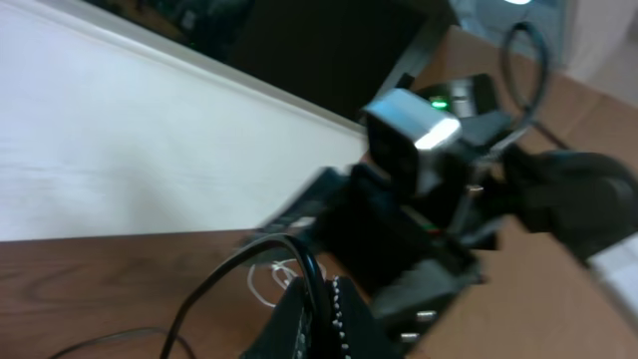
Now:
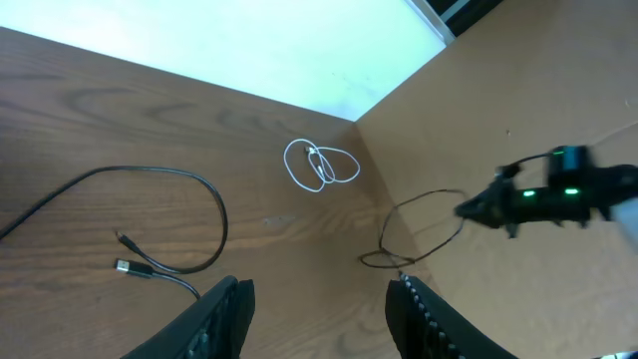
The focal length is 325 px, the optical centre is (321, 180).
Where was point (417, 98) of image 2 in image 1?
hidden
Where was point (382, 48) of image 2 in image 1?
[313, 161]
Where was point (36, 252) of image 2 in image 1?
out of view
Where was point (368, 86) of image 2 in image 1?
hidden
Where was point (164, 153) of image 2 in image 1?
[126, 316]
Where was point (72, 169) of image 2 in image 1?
out of view
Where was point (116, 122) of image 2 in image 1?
[74, 301]
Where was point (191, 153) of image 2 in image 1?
[153, 307]
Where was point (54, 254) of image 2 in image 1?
out of view
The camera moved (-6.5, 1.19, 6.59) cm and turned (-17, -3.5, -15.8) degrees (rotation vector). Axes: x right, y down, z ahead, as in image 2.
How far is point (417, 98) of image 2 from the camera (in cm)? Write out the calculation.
Match in image 1: hidden, so can't triangulate
Estimated depth ~ 95.2 cm
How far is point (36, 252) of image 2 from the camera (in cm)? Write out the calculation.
Match in image 1: out of view, so can't triangulate
Estimated depth ~ 32.1 cm
